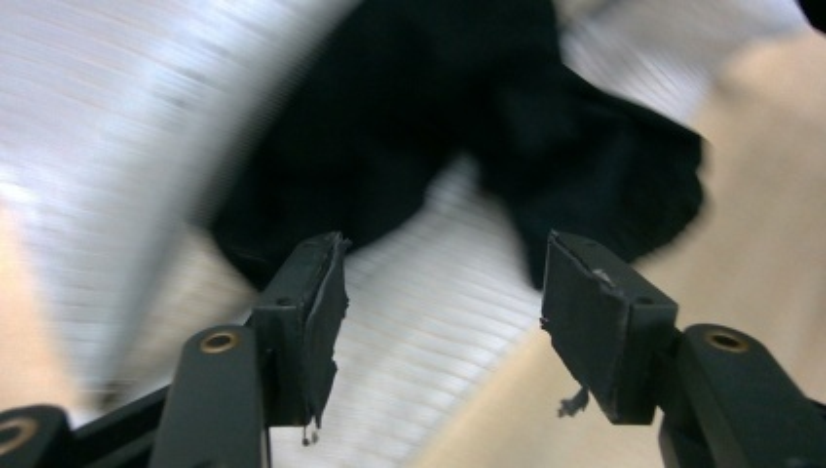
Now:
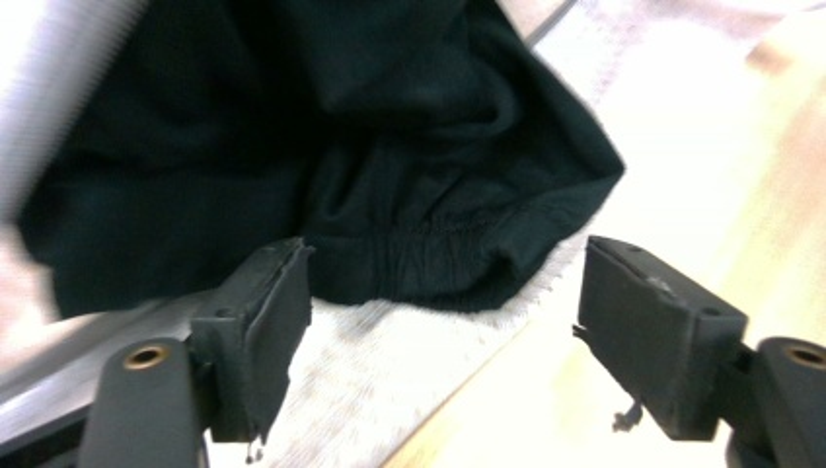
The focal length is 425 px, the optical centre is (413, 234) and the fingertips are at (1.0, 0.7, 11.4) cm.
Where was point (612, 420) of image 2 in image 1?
[558, 406]
